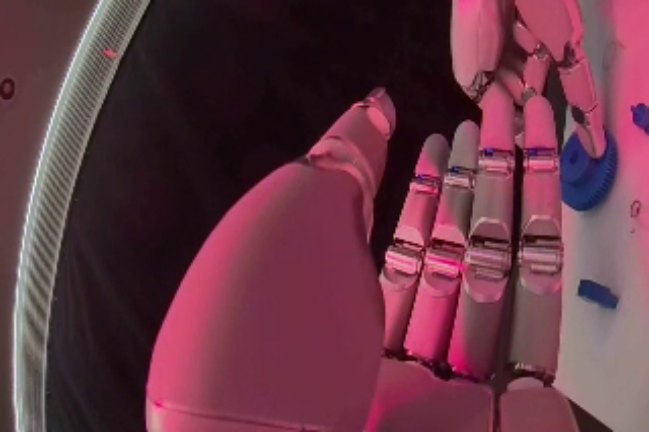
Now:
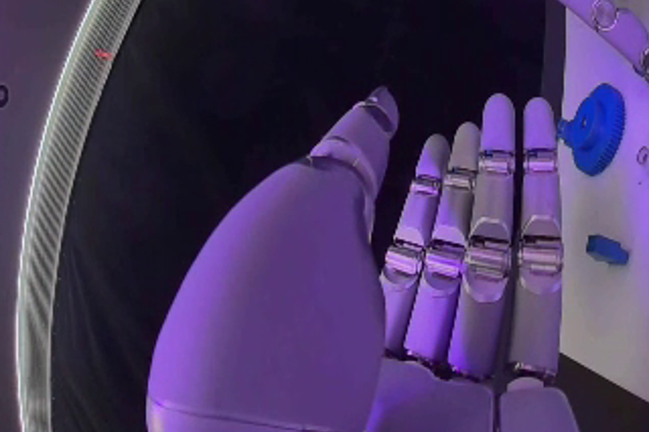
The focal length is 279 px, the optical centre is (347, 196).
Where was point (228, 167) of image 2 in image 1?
[232, 174]
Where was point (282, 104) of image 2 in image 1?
[287, 115]
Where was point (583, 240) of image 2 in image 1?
[576, 274]
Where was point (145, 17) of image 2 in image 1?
[152, 18]
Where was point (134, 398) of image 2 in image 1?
[132, 396]
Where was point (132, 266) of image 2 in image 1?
[134, 266]
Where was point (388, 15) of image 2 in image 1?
[394, 30]
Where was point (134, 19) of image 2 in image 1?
[142, 19]
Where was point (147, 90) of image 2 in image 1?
[153, 91]
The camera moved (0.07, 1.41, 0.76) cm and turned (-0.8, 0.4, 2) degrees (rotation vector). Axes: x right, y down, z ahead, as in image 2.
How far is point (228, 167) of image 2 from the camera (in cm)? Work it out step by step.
Same point in image 1: (232, 174)
Lens distortion: too large to triangulate
Estimated depth ~ 62.3 cm
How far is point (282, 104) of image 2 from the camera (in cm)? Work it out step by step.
Same point in image 1: (287, 115)
Lens distortion: too large to triangulate
Estimated depth ~ 60.4 cm
